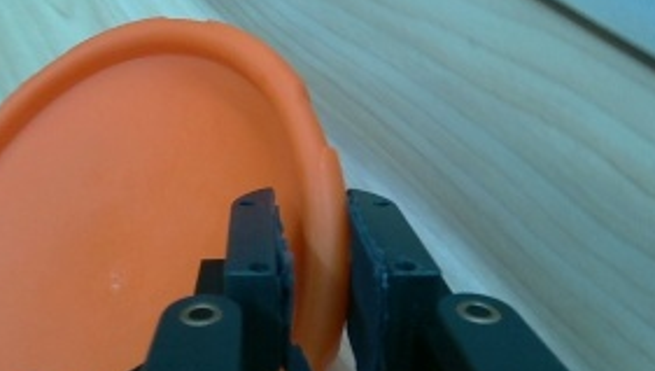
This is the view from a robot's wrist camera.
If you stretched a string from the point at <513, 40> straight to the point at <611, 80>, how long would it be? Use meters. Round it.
Roughly 0.03 m in a straight line.
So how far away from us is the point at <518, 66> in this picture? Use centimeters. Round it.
About 17 cm from the camera.
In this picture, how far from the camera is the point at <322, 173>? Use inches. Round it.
4 in.
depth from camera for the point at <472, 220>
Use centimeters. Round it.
It's about 14 cm away.
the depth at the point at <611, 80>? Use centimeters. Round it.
Roughly 16 cm from the viewpoint.
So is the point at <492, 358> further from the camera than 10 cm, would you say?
no
